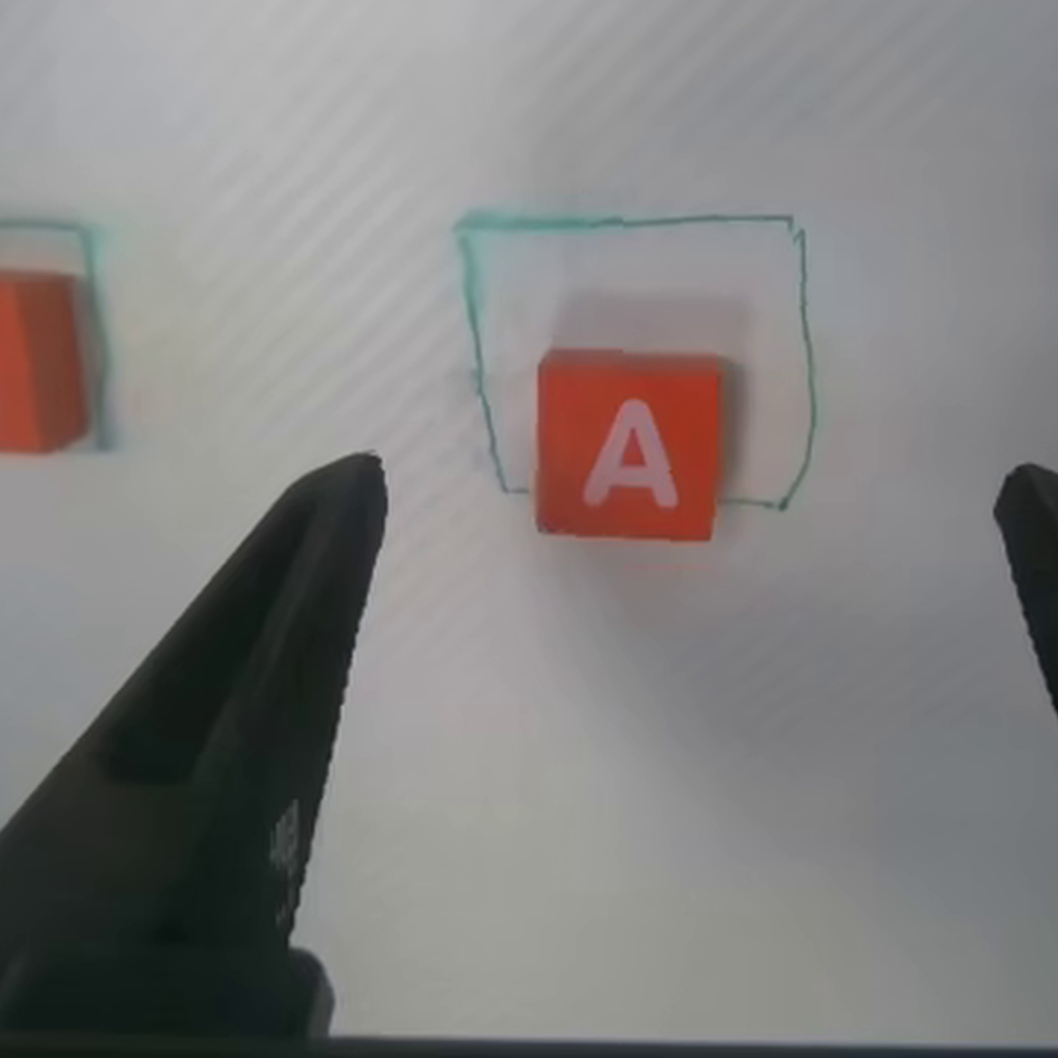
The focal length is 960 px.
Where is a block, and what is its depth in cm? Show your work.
Position in the image: (630, 442)
Edge pixels: (540, 442), (722, 447)
Span in pixels = sqrt((722 - 540)**2 + (447 - 442)**2) = 182 px
Real span ~ 3.0 cm
Depth = focal length * real span / span in pixels = 960 * 3.0 / 182 = 15.8 cm
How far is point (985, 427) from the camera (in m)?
0.168
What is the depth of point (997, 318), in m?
0.161
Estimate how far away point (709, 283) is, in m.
0.161
